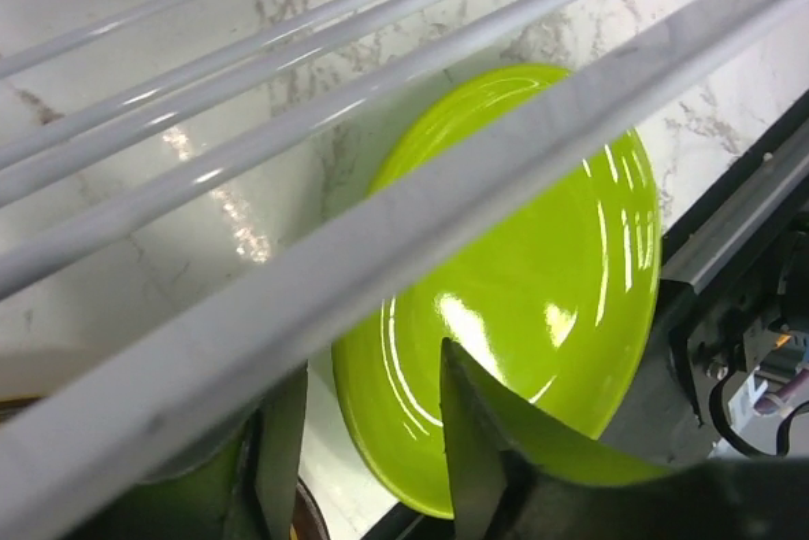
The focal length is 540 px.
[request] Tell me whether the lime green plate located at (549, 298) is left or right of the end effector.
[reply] right
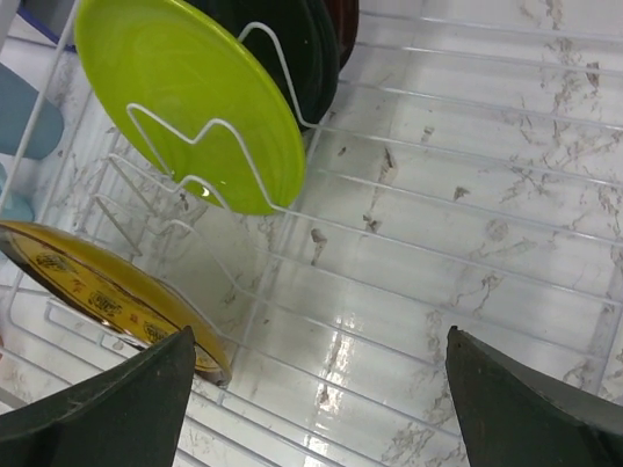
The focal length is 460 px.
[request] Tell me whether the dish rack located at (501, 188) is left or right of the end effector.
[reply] right
